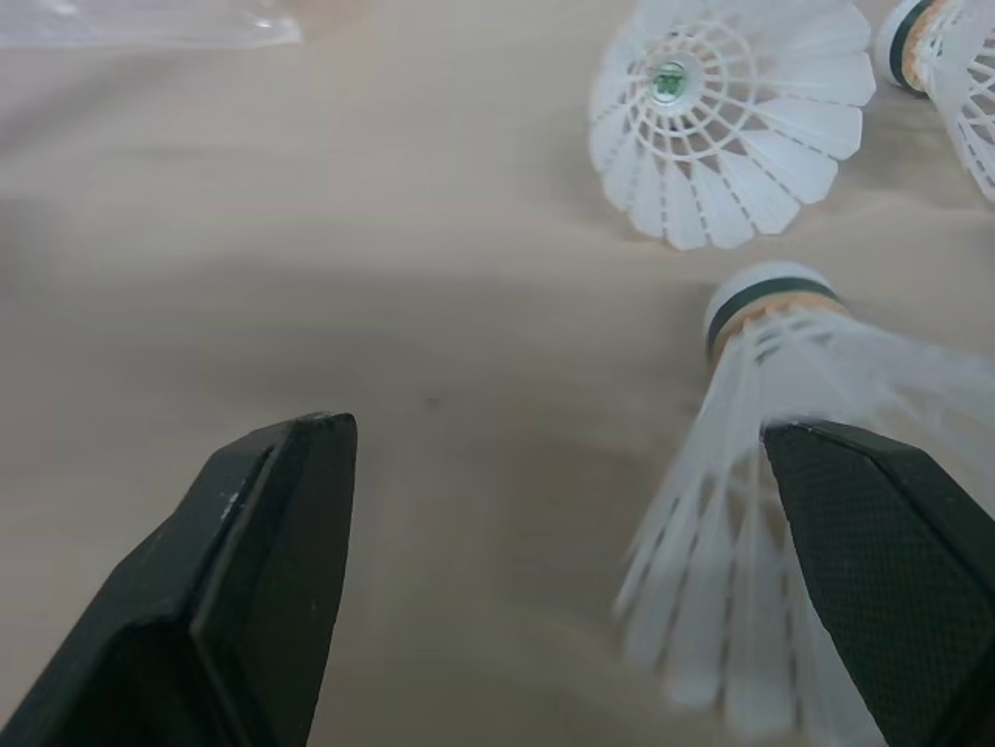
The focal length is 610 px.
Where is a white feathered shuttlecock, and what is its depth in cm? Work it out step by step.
Position in the image: (723, 117)
Endpoints: (590, 125), (860, 125)
Apparent span = 860 − 590 = 270 px
True span ≈ 7.6 cm
Distance from the camera = focal length × true span / apparent span = 610 × 7.6 / 270 = 17.2 cm
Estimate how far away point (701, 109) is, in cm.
18.5
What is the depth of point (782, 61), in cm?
16.9
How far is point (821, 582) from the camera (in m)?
0.08
